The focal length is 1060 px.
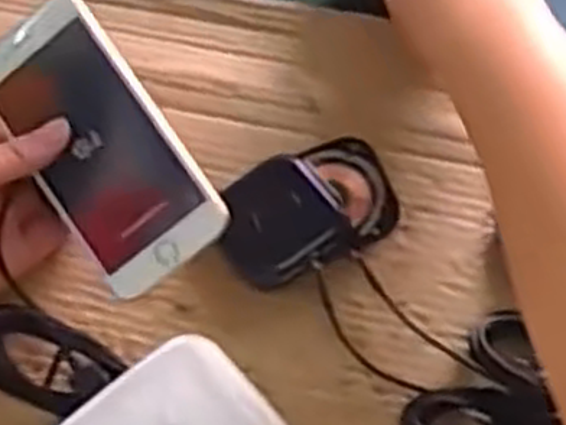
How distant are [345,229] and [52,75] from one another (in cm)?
15.7

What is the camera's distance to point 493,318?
1.643ft

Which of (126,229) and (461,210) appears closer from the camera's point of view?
(126,229)

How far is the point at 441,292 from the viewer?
512 millimetres

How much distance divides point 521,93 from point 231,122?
0.191m

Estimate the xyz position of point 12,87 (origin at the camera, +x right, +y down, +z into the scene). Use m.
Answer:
(-0.127, -0.058, 0.500)

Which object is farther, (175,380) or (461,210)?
(461,210)

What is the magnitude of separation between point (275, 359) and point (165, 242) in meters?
0.078

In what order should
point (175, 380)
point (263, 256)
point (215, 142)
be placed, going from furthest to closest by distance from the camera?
point (215, 142), point (263, 256), point (175, 380)

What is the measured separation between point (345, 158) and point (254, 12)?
117 mm

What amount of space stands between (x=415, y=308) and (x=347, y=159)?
8.3 centimetres

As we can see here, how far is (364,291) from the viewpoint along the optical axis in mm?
509

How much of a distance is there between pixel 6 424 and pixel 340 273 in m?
0.170

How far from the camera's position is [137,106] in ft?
1.586

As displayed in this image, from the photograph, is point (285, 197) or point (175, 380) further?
point (285, 197)

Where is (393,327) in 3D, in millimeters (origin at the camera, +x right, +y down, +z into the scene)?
(53, 55, 502)

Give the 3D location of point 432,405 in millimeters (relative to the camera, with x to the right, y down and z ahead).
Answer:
(66, 86, 467)

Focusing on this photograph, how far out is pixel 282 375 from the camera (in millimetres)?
499

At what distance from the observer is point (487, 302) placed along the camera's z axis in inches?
19.90

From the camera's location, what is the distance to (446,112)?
560mm

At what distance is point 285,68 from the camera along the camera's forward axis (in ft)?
1.895

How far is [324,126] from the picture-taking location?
55.6 centimetres

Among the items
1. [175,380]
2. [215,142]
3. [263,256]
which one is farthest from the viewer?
[215,142]
